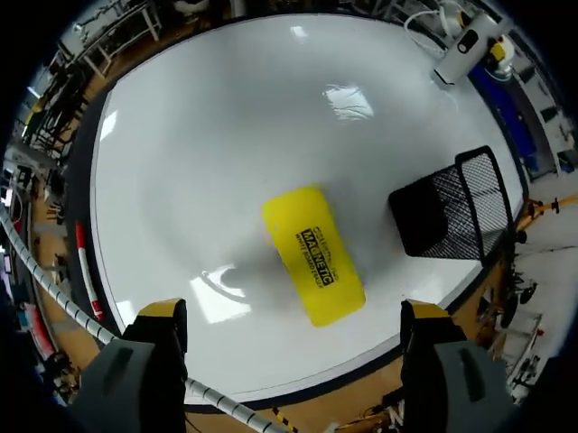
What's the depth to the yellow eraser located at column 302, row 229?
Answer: 5.6 in
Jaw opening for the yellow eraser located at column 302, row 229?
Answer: 1.8 in
